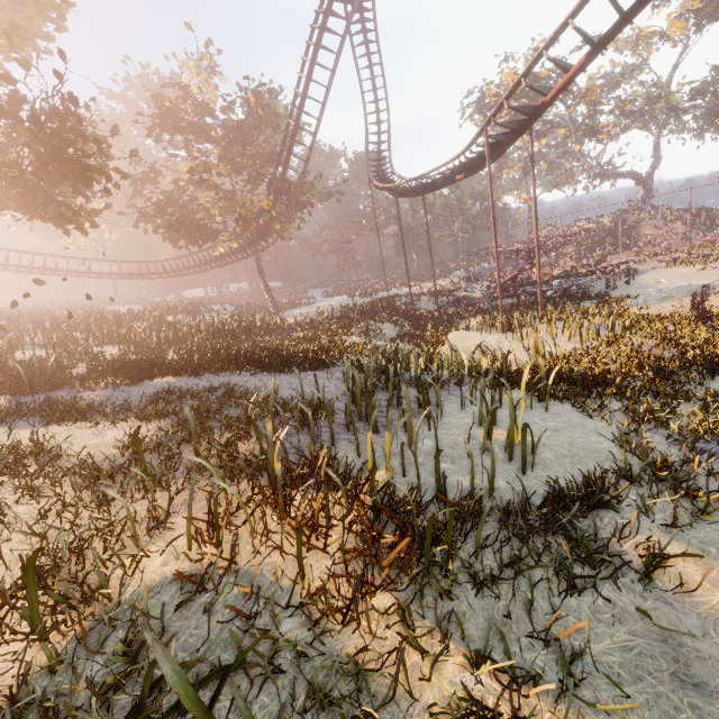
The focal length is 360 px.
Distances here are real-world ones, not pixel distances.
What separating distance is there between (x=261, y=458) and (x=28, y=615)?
125 inches

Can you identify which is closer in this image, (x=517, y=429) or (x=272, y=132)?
(x=517, y=429)

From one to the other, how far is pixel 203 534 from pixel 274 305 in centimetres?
3123

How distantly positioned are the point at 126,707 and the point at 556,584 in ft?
11.5

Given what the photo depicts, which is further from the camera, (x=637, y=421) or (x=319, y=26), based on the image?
(x=319, y=26)

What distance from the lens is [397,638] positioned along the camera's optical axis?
282 centimetres

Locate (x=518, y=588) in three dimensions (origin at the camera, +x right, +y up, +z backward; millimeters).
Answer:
(1432, -2059, -3238)

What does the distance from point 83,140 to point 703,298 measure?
2653cm

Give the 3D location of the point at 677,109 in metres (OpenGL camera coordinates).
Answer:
(39.09, 30.68, -44.12)

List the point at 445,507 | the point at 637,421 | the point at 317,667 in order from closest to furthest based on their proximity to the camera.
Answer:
the point at 317,667
the point at 445,507
the point at 637,421

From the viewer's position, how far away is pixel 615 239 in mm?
47312

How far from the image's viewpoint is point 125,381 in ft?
37.2

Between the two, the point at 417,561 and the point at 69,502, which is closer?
the point at 417,561

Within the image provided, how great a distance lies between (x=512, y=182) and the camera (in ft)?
232

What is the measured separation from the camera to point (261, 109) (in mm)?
27969

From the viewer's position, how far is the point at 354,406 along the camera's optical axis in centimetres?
838

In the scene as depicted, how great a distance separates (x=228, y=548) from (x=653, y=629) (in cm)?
391

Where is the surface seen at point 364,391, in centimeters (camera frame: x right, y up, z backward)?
(13, -82, -924)

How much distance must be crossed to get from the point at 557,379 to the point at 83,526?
915 centimetres

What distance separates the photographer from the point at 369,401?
6.51 metres

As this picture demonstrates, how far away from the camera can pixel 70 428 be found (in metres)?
7.84

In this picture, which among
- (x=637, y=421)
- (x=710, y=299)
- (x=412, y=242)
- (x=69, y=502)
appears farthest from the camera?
(x=412, y=242)

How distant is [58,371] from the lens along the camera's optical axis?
11211 mm
